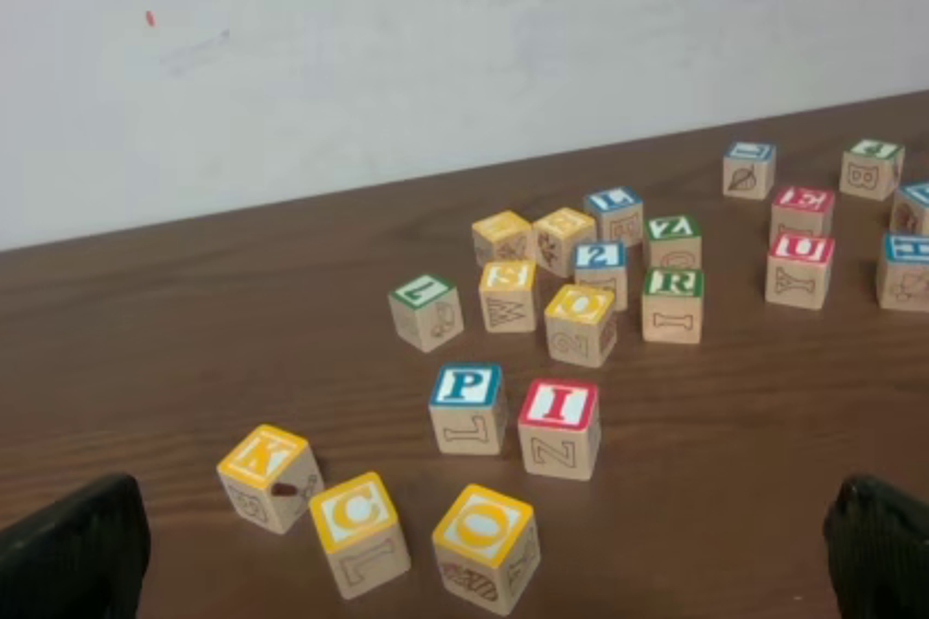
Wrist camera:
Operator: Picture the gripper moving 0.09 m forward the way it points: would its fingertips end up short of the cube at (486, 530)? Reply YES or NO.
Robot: YES
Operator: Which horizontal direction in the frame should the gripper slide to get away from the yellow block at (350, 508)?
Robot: right
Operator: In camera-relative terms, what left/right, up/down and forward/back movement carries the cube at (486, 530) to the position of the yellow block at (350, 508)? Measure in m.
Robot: 0.053 m to the left / 0.002 m up / 0.017 m forward
